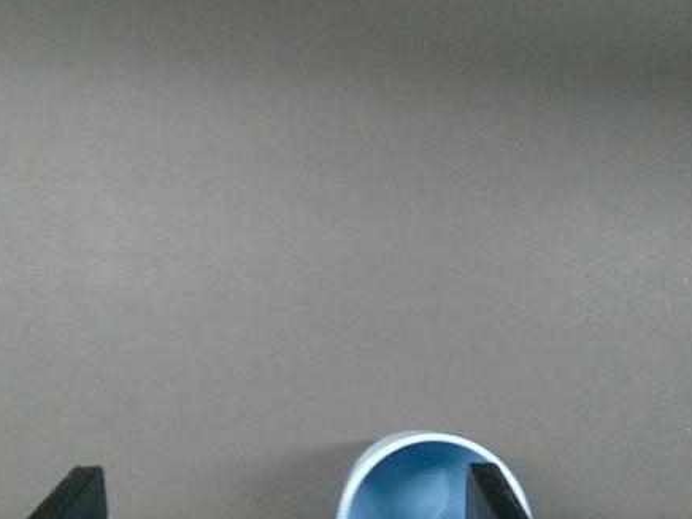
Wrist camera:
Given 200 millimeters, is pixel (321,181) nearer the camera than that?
No
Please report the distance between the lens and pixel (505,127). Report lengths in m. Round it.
0.38 meters
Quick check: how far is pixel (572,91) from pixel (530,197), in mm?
75 millimeters
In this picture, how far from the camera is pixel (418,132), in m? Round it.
0.38 meters
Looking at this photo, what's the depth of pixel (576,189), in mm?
377 millimeters
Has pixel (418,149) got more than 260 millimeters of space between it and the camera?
Yes
